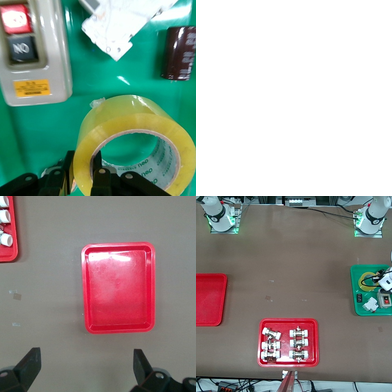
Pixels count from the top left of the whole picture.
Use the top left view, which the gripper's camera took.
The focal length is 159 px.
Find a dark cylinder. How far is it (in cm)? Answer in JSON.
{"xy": [180, 53], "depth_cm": 15.1}
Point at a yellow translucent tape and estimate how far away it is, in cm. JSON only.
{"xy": [125, 118], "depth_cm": 12.4}
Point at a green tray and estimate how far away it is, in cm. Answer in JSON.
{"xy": [43, 130], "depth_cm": 20.7}
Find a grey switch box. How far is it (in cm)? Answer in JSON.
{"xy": [27, 53], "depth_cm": 12.4}
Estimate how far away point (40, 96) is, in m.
0.14
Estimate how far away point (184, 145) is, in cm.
13.4
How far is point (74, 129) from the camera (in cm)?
20.7
